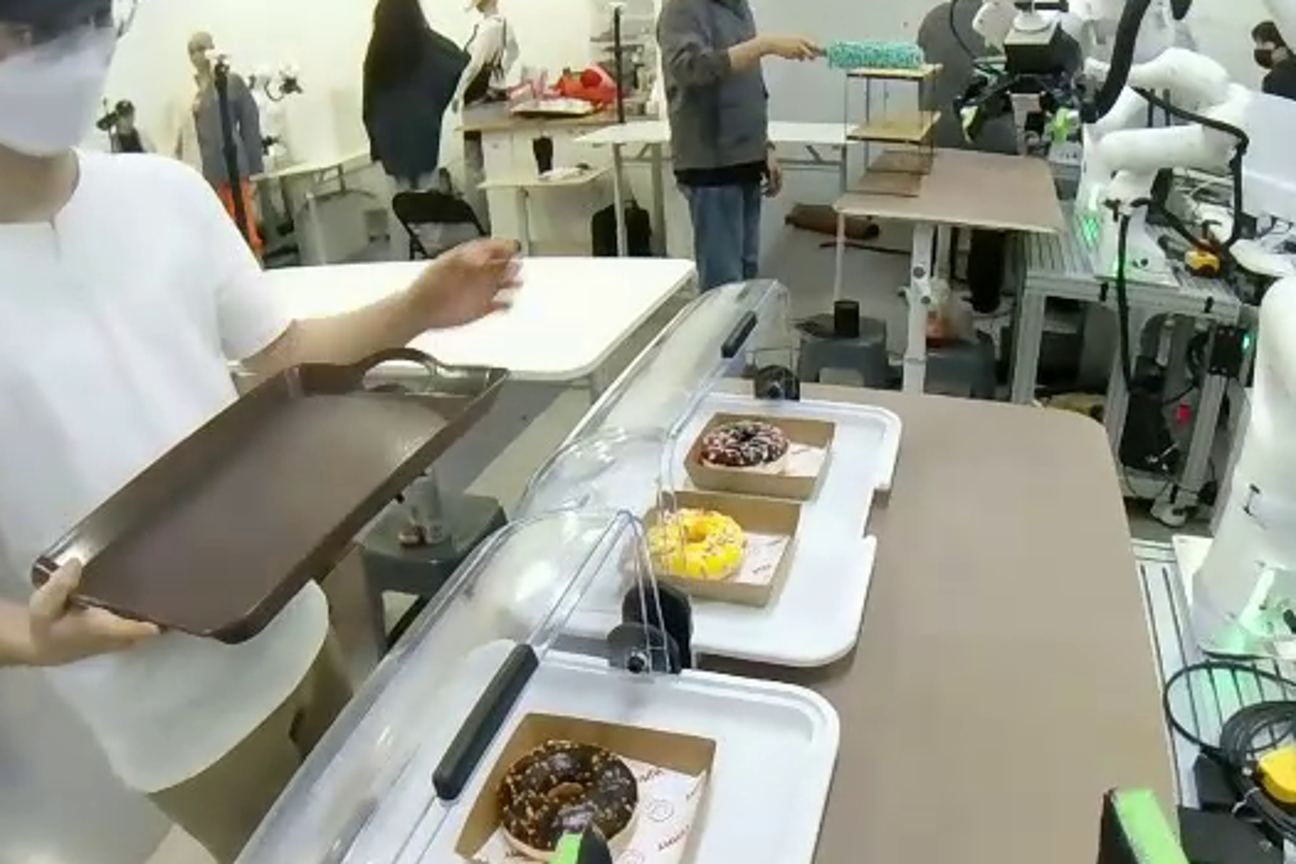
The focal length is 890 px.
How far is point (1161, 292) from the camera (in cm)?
213.0
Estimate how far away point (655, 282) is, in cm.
156.1
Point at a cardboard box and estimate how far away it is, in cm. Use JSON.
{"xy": [793, 480], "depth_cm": 89.4}
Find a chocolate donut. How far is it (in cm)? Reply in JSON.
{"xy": [564, 788], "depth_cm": 56.3}
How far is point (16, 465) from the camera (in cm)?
52.5
